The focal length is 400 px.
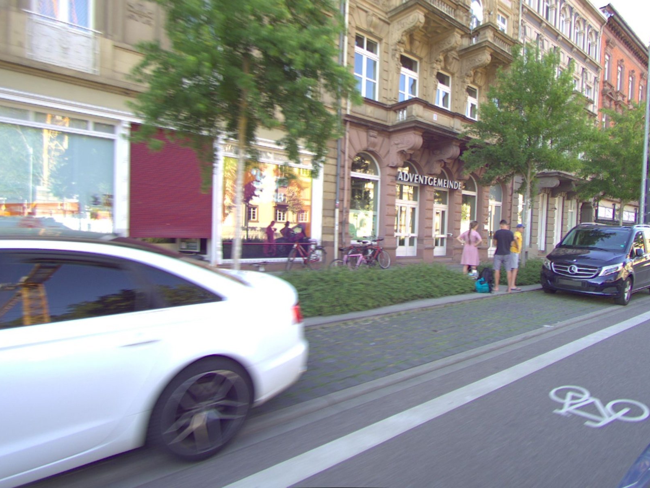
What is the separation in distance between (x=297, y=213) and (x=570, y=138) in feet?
28.1

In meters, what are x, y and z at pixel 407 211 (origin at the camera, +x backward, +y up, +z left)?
(-16.25, 1.26, -3.38)

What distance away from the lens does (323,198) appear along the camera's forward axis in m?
13.2

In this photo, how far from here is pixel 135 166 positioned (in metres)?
9.95

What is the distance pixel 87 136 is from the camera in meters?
9.46

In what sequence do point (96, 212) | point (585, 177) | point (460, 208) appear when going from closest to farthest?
point (96, 212), point (460, 208), point (585, 177)

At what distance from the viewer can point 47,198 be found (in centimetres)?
904

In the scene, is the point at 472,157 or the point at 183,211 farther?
the point at 472,157

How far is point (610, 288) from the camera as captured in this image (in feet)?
29.4

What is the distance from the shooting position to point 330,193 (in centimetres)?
1337

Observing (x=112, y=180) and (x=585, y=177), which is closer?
(x=112, y=180)

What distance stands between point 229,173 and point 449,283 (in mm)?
6633

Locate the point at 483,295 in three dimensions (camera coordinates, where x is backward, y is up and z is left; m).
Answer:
(-8.90, -1.12, -3.55)

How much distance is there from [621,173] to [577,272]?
42.0ft

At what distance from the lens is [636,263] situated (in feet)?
30.5

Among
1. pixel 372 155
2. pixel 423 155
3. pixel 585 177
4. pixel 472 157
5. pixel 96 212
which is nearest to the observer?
pixel 96 212

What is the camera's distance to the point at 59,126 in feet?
29.6

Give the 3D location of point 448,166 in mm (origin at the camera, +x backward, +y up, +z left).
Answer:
(-17409, 3255, -5420)

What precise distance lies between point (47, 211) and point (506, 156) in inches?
477

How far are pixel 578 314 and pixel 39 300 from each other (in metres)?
8.46

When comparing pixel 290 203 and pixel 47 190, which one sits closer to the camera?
pixel 47 190

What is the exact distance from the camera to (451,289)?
9019 millimetres

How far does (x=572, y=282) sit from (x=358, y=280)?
5624mm
